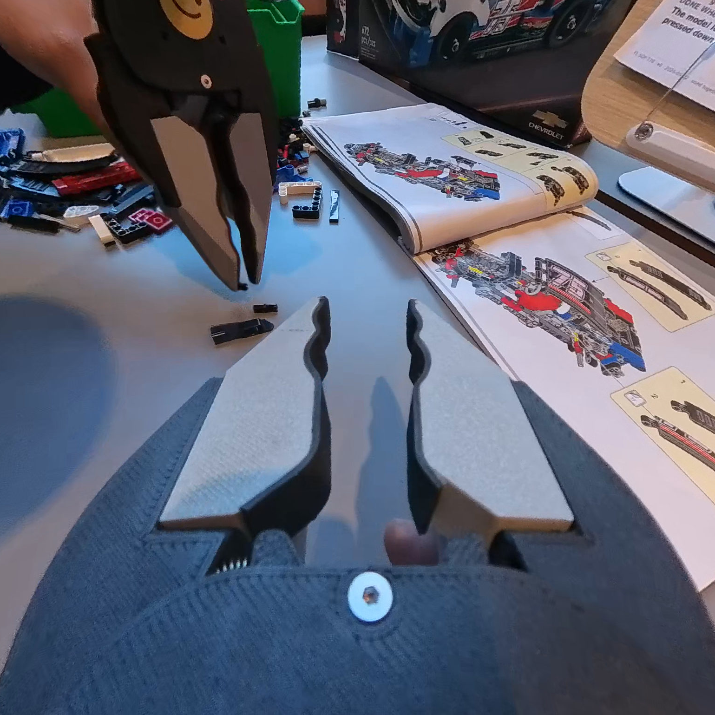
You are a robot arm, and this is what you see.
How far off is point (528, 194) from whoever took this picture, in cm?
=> That's 30.3 cm.
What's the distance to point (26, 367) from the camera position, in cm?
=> I'd estimate 22.7 cm.
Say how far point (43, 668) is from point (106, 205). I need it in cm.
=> Estimated: 37.1 cm.
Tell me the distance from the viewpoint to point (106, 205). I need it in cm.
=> 32.6 cm, roughly.
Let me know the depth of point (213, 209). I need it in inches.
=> The depth is 8.3 in.
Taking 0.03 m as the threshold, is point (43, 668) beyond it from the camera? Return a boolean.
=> True
